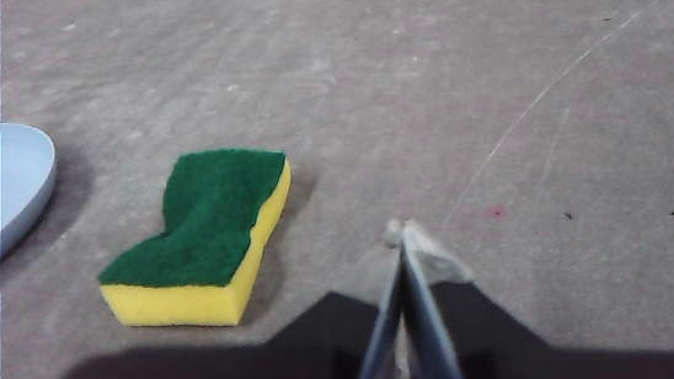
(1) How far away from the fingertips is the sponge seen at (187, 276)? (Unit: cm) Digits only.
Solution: 15.9
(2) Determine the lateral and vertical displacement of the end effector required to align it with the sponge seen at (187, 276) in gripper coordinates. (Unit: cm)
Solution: left 9.8 / down 8.0
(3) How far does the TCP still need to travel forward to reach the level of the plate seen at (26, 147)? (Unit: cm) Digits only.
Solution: 25.5
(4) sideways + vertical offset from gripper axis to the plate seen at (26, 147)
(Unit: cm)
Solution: left 27.0 / down 8.2
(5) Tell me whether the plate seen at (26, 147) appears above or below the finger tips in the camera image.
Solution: above
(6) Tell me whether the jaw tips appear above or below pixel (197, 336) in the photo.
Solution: above
